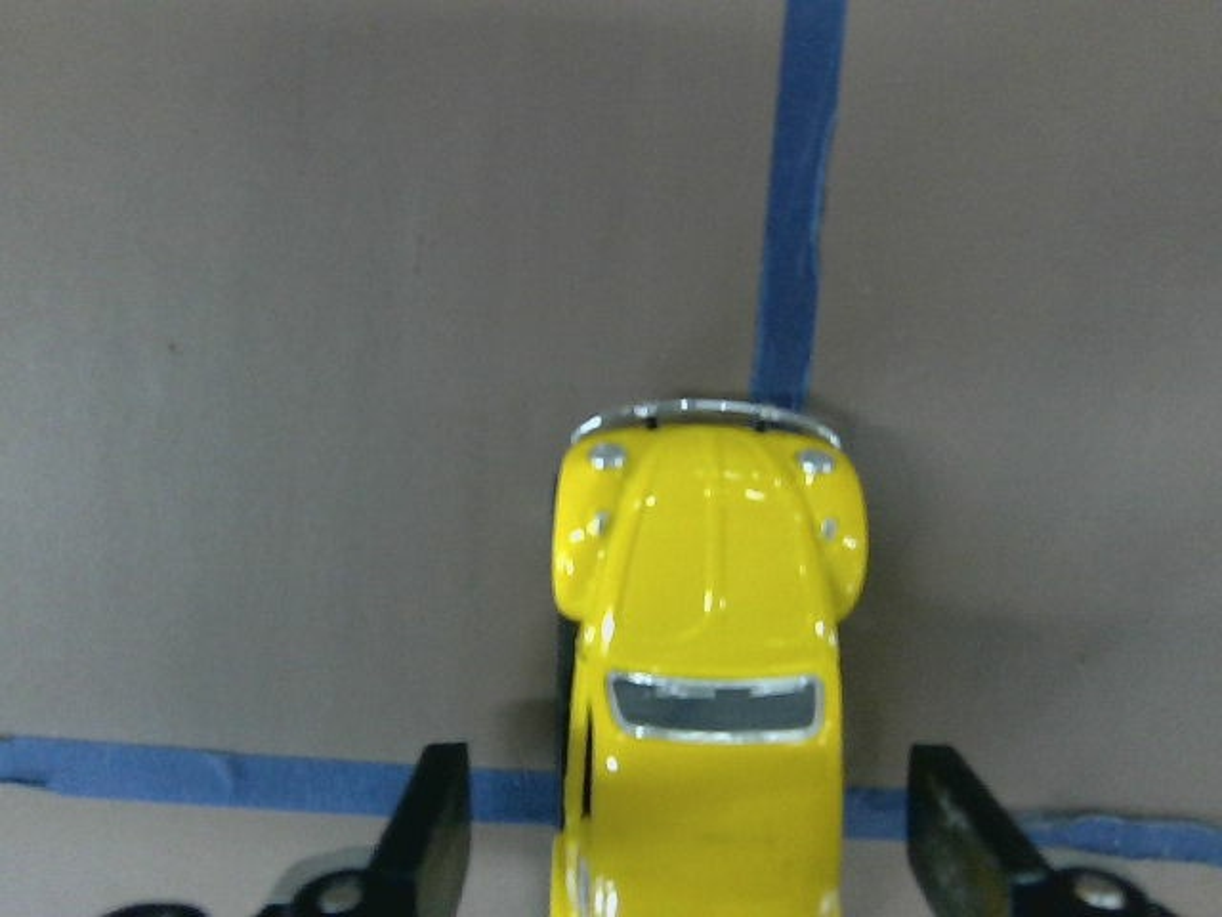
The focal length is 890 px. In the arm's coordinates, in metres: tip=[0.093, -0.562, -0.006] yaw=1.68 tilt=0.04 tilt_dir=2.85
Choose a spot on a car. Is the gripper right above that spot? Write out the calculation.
Car: at (711, 530)
Going straight down, the gripper lands at: (684, 779)
Error right in the image: about 0.002 m
Error up in the image: about 0.050 m
Image right, in the arm's axes = (cos(yaw), sin(yaw)) = (cos(1.68), sin(1.68)) = (-0.109, 0.994)
Image up, in the arm's axes = (-sin(yaw), cos(yaw)) = (-0.994, -0.109)
Move = error right * image right + error up * image up = 0.002 * (-0.109, 0.994) + 0.050 * (-0.994, -0.109) = (-0.050, -0.003) m
Target = tip + move = (0.093, -0.562) + (-0.050, -0.003) = (0.043, -0.565) m
Distance to move = sqrt((-0.050)^2 + (-0.003)^2) = 0.050 m
Lined up (within 0.02 m)? 0.050 >= 0.02, so no
